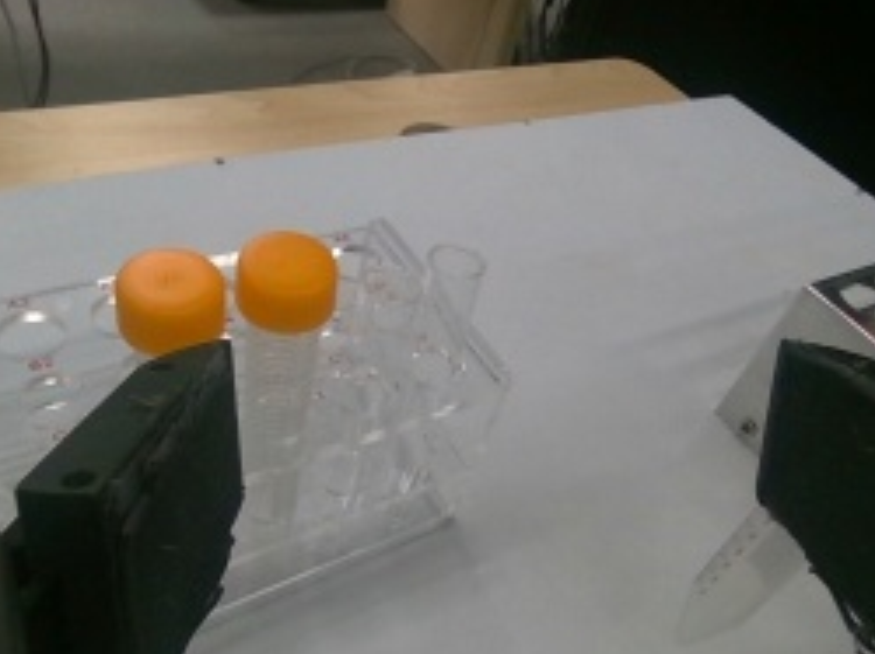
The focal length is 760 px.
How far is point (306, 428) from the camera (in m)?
0.193
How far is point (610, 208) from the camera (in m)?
0.430
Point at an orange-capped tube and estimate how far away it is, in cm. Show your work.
Location: (169, 281)
Edge pixels: (117, 302), (222, 302)
Size in pixels = 222 − 117 = 105 px
True size ≈ 1.9 cm
Depth = focal length × true size / size in pixels = 760 × 1.9 / 105 = 13.8 cm
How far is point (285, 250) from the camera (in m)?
0.157
